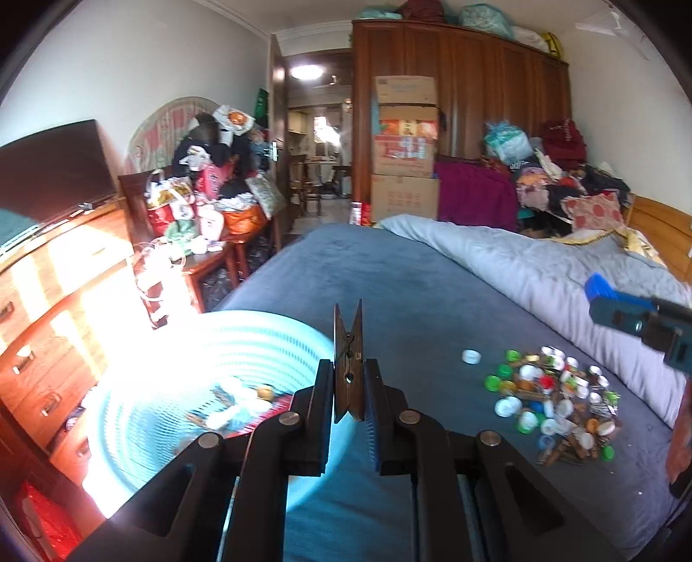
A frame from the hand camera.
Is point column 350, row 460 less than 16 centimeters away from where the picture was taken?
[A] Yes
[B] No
[B] No

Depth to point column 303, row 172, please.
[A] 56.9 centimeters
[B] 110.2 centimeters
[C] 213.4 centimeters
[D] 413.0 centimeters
[D] 413.0 centimeters

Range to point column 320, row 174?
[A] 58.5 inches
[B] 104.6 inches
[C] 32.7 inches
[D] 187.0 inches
[D] 187.0 inches

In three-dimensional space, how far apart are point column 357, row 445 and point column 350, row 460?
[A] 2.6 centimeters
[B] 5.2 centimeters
[A] 2.6 centimeters

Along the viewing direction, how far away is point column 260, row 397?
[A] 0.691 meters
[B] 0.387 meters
[B] 0.387 meters

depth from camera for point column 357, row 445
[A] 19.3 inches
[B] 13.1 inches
[B] 13.1 inches

